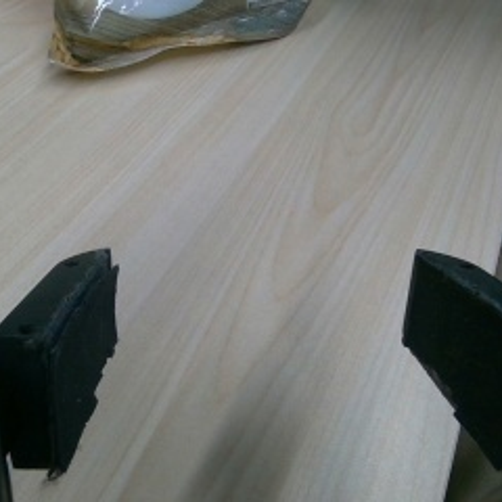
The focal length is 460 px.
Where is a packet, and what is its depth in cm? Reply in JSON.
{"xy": [111, 32], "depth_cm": 20.4}
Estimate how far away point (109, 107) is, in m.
0.202
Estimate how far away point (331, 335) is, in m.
0.153
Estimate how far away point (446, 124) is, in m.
0.215
